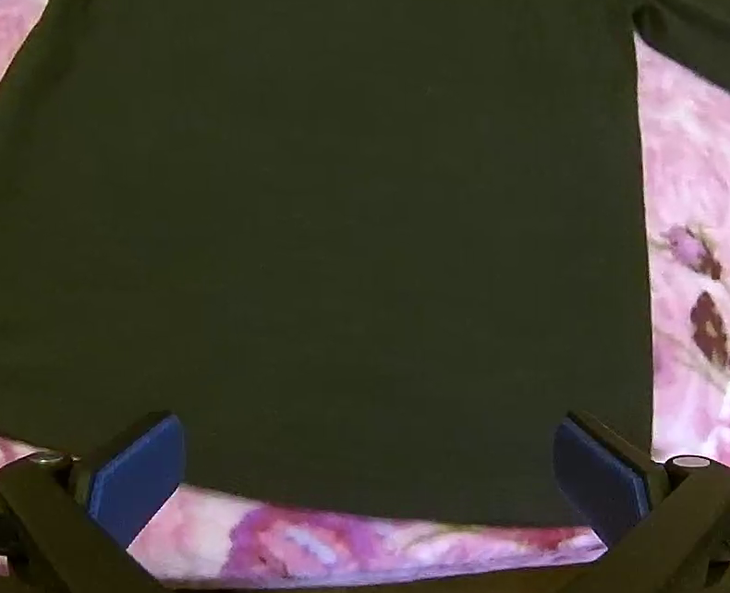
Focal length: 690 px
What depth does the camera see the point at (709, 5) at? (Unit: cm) From where the picture was taken, the point at (709, 5) is about 50.7 centimeters away.
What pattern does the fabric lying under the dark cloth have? It has a blurry floral pattern in pinks and purples, with some dark brownish-red marks.
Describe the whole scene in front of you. A dark greenish-black garment, which looks like a shirt, is spread out flat and fills most of the view. It lies on a pink and purple floral fabric that shows around its edges. Your two open gripper fingers, with blue pads, are visible at the lower left and lower right.
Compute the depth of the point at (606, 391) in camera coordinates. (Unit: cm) The distance from the camera to the point at (606, 391) comes out to 41.0 centimeters.
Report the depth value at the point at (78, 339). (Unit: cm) Seen from the camera, the point at (78, 339) lies at a depth of 39.7 centimeters.
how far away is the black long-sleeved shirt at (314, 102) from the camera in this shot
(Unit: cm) The photo places the black long-sleeved shirt at (314, 102) at a depth of 45.8 centimeters.
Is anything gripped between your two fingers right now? No, the fingers are open.
